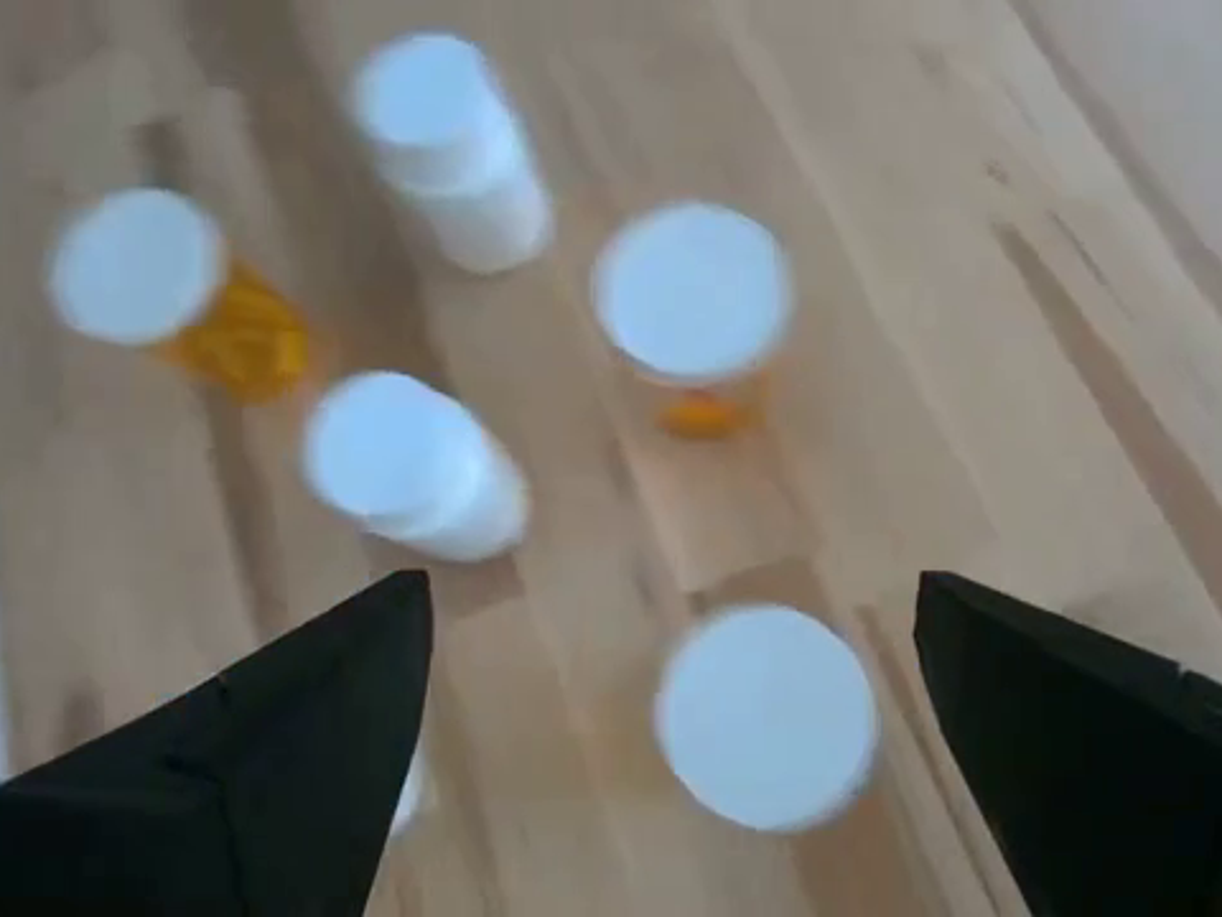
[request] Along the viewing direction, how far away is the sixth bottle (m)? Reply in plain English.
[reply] The camera is separated from the sixth bottle by 0.171 meters.
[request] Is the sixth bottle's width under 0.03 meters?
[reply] no
